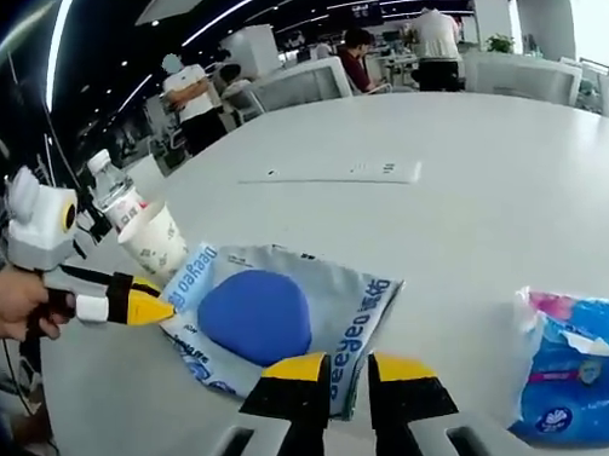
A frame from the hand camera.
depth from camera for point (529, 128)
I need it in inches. 13.6 inches
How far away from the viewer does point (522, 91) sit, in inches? 20.1 inches
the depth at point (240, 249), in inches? 11.0 inches
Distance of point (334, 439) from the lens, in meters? 0.115 meters
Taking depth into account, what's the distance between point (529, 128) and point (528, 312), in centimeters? 46.4 centimeters
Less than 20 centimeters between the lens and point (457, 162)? no
